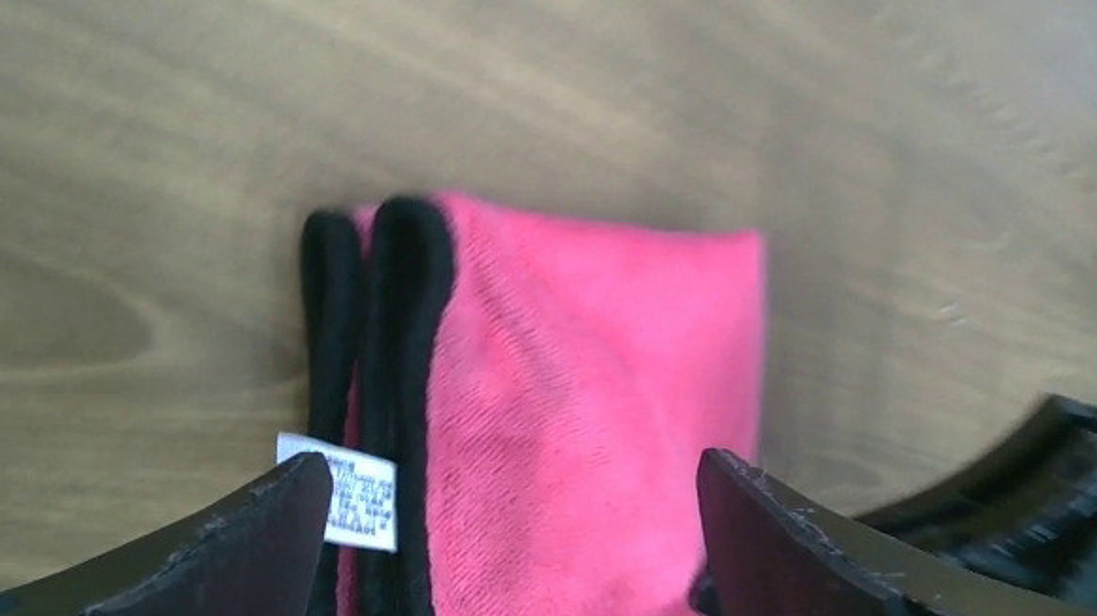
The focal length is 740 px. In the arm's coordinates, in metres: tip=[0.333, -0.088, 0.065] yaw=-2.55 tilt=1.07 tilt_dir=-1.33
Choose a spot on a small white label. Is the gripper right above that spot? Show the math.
Small white label: pixel (364, 479)
Going straight down, the gripper lands at: (419, 465)
Error right in the image ~ -0.014 m
Error up in the image ~ -0.004 m
Image right, in the arm's axes = (cos(yaw), sin(yaw)) = (cos(-2.55), sin(-2.55)) = (-0.830, -0.558)
Image up, in the arm's axes = (-sin(yaw), cos(yaw)) = (0.558, -0.830)
Move = error right * image right + error up * image up = -0.014 * (-0.830, -0.558) + (-0.004) * (0.558, -0.830) = (0.009, 0.011) m
Target = tip + move = (0.333, -0.088) + (0.009, 0.011) = (0.342, -0.077) m
Distance to move = sqrt(0.009**2 + 0.011**2) = 0.014 m
Lined up (within 0.02 m)? 0.014 < 0.02, so yes
